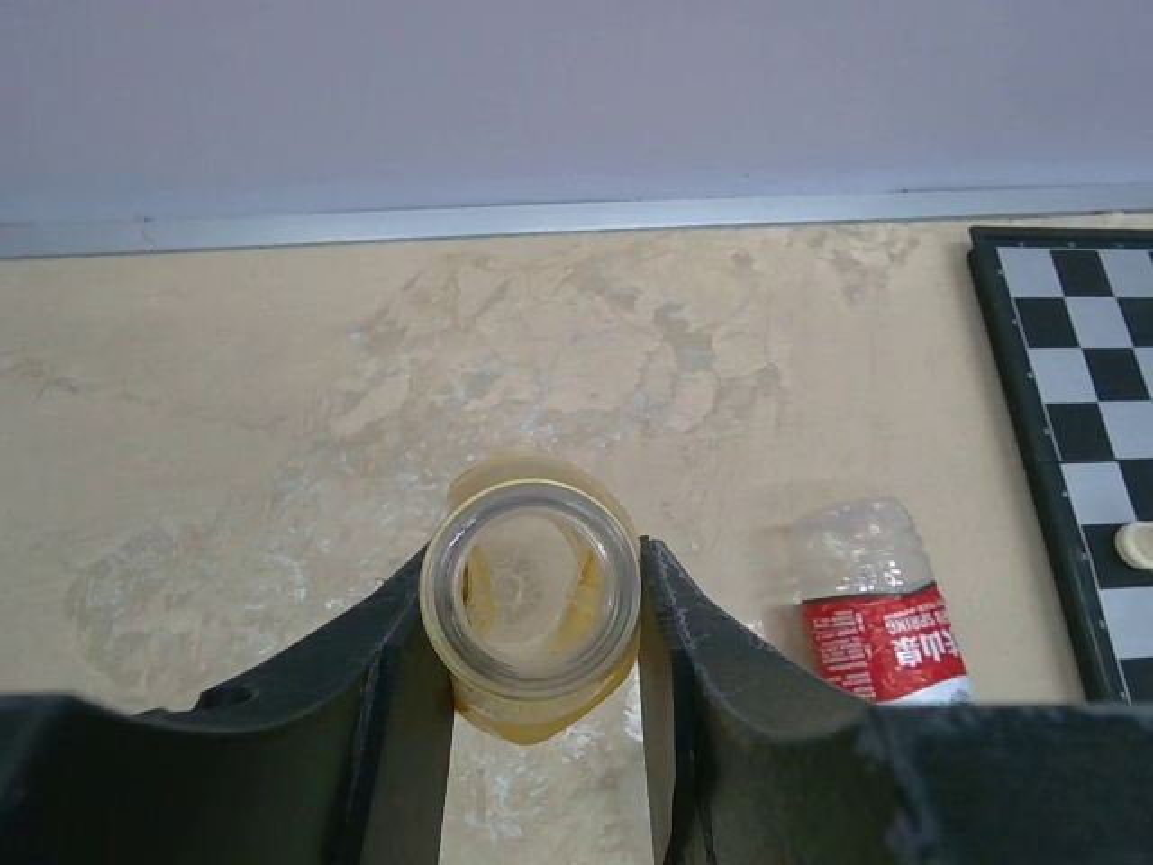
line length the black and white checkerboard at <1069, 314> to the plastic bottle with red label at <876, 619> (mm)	257
